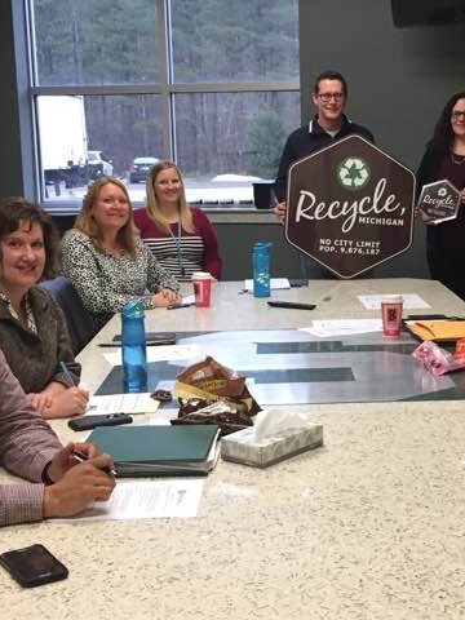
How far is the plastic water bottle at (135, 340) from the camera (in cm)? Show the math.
Opposite edges: (133, 300), (135, 393)
Actual size: about 22.9 cm
Size in pixels = sqrt((135 - 133)^2 + (393 - 300)^2) = 93 px
Focal length: about 940 px
Depth = focal length * actual size / size in pixels = 940 * 22.9 / 93 = 231.5 cm
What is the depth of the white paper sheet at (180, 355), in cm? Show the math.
Opposite edges: (146, 353), (206, 354)
Actual size: about 17.3 cm
Size in pixels = sqrt((206 - 146)^2 + (354 - 353)^2) = 60 px
Depth = focal length * actual size / size in pixels = 940 * 17.3 / 60 = 271.0 cm
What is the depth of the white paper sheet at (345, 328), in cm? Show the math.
Opposite edges: (299, 330), (382, 325)
Actual size: about 27.0 cm
Size in pixels = sqrt((382 - 299)^2 + (330 - 325)^2) = 83 px
Depth = focal length * actual size / size in pixels = 940 * 27.0 / 83 = 305.8 cm
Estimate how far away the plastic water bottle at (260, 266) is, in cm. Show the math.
Opposite edges: (261, 241), (261, 298)
Actual size: about 22.9 cm
Size in pixels = 298 - 241 = 57 px
Depth = focal length * actual size / size in pixels = 940 * 22.9 / 57 = 377.6 cm
